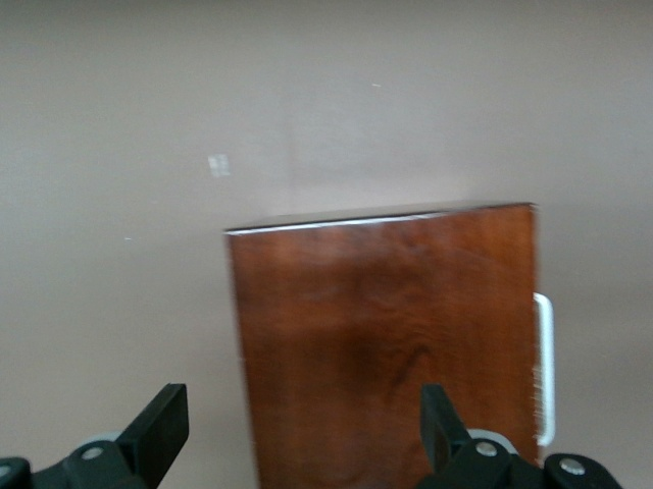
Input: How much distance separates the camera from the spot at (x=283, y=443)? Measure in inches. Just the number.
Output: 13.9
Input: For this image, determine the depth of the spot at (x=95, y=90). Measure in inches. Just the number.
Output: 20.6
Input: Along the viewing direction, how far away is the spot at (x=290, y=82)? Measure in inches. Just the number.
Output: 20.3
